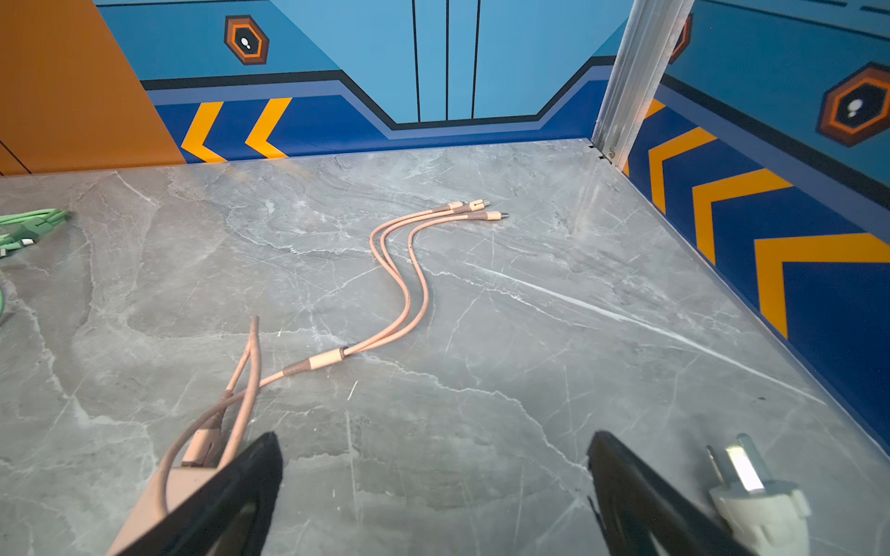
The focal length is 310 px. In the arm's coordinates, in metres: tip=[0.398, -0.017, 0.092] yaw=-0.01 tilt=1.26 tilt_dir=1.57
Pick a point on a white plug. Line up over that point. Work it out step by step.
White plug: at (761, 504)
Going straight down, the gripper lands at: (440, 510)
Offset right in the image: about 0.135 m
Offset up in the image: about -0.002 m
Image right, in the arm's axes = (cos(yaw), sin(yaw)) = (cos(-0.01), sin(-0.01)) = (1.000, -0.010)
Image up, in the arm's axes = (-sin(yaw), cos(yaw)) = (0.010, 1.000)
Move = offset right * image right + offset up * image up = 0.135 * (1.000, -0.010) + (-0.002) * (0.010, 1.000) = (0.135, -0.003) m
Goal = tip + move = (0.398, -0.017) + (0.135, -0.003) = (0.533, -0.020) m
Distance to move = sqrt(0.135^2 + (-0.003)^2) = 0.135 m
Lined up already (within 0.02 m)? 0.135 >= 0.02, so no
